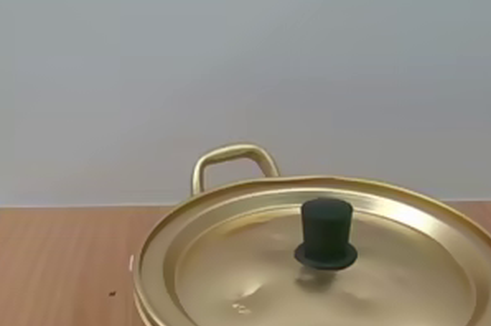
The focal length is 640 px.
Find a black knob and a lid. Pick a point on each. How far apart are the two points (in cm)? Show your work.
Black knob: pixel (327, 249), depth ~ 27.6 cm
Lid: pixel (322, 282), depth ~ 27.1 cm
Difference in the image plane ~ 1.4 cm
Depth difference = 27.6 - 27.1 = 0.5 cm
Total distance = sqrt(difference in the image plane**2 + depth difference**2) = sqrt(1.4**2 + 0.5**2) = 1.5 cm
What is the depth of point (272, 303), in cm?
26.5
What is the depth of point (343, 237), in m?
0.28
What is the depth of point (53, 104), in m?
0.45
